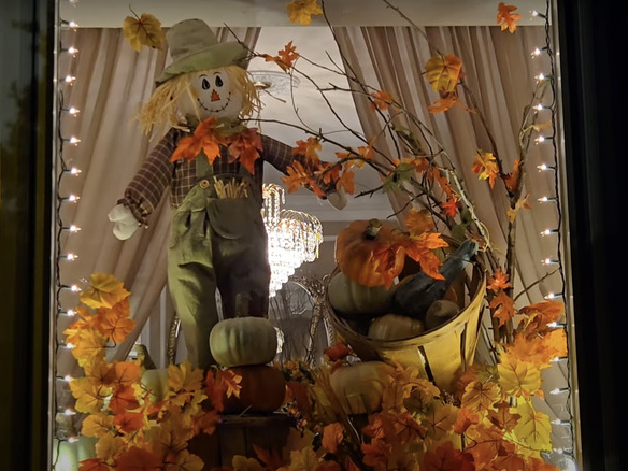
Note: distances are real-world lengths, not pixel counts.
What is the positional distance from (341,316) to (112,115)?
73cm

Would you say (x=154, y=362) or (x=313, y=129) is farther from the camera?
(x=313, y=129)

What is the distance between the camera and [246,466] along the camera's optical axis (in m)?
1.79

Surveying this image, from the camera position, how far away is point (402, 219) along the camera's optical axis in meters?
2.28

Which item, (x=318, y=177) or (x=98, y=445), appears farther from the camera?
(x=318, y=177)

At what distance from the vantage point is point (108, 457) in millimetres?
1707

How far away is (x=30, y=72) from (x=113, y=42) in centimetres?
52

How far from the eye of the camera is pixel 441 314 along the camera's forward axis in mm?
1934

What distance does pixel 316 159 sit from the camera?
214 cm

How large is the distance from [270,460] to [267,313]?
0.38 m

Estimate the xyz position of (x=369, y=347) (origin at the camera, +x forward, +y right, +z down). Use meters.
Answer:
(1.93, 0.12, 0.25)

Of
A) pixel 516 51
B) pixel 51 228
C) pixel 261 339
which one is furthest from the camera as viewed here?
pixel 516 51

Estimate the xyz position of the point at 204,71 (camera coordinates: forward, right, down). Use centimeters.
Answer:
(205, -25, -38)

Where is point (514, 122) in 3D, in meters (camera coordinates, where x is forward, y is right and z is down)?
(2.27, 0.51, -0.29)

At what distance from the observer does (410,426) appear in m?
1.81

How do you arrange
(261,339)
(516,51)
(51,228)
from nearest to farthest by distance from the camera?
(51,228) → (261,339) → (516,51)

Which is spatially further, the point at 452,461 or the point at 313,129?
the point at 313,129

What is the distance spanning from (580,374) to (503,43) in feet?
3.37

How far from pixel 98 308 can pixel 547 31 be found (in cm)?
109

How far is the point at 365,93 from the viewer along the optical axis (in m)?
2.24

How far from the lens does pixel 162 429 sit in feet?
5.74

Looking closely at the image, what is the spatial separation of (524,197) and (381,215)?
1.33ft

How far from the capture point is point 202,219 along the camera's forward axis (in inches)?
78.9
